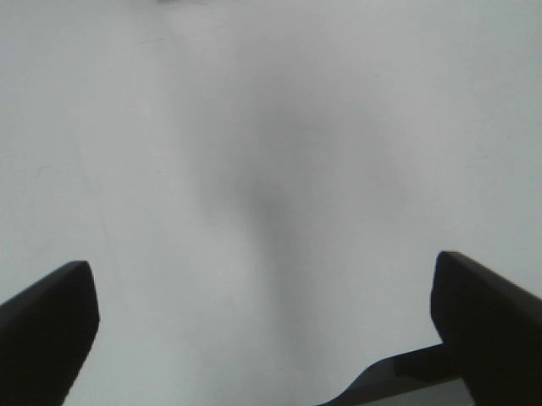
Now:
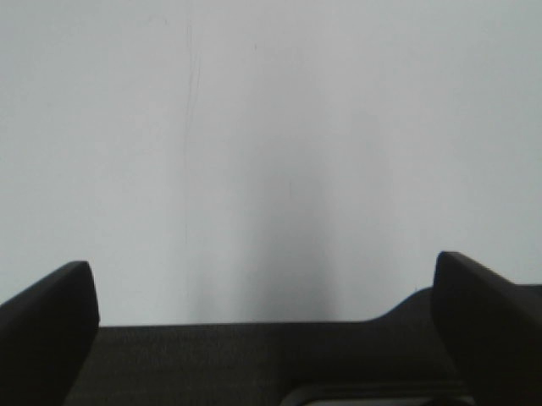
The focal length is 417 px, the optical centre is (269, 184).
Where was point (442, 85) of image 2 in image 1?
[361, 185]
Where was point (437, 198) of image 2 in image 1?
[373, 297]
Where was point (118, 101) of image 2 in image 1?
hidden
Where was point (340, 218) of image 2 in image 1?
[289, 338]
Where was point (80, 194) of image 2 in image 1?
hidden
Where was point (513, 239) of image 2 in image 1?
hidden
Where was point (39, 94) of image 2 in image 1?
out of view
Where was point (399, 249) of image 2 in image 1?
[346, 352]
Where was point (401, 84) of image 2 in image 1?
[322, 194]
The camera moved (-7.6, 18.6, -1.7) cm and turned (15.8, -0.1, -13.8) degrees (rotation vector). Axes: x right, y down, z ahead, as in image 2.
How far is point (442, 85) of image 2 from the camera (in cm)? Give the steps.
In image 1: (361, 185)
Lens distortion: small
Without the rotation = (361, 185) rotated by (-15.8, 0.1, 13.8) degrees = (349, 326)
Disparity in y = 326 - 85 = 241 px
Pixels from centre = 326 - 184 = 142 px
Depth = (focal length * move down - pixels from centre * move ahead) / disparity = (417 * 18.6 - 142 * (-1.7)) / 241 = (7756.2 - (-241.4)) / 241 = 7997.6 / 241 = 33.2 cm
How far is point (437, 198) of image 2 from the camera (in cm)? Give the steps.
In image 1: (373, 297)
Lens distortion: small
Without the rotation = (373, 297) rotated by (-15.8, 0.1, 13.8) degrees = (339, 459)
Disparity in y = 459 - 198 = 261 px
Pixels from centre = 459 - 184 = 275 px
Depth = (focal length * move down - pixels from centre * move ahead) / disparity = (417 * 18.6 - 275 * (-1.7)) / 261 = (7756.2 - (-467.5)) / 261 = 8223.7 / 261 = 31.5 cm
